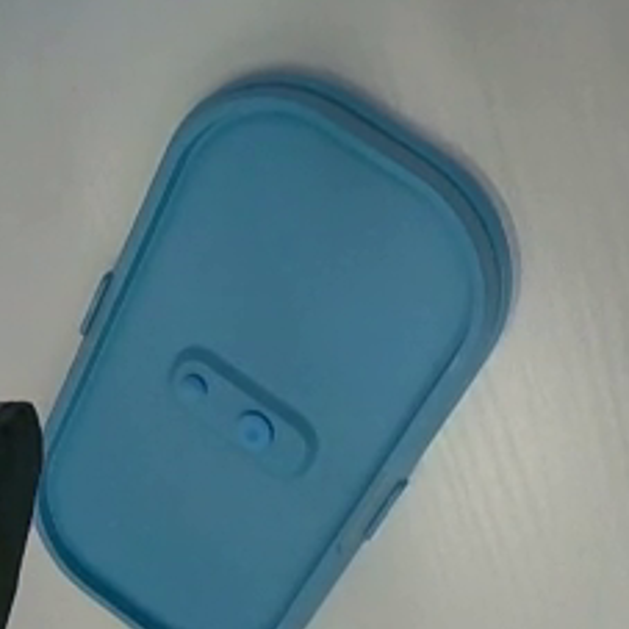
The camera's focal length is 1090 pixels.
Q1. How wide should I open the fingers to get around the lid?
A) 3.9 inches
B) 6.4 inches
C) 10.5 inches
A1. A

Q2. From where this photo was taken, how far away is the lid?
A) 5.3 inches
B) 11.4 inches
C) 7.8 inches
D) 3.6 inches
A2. B

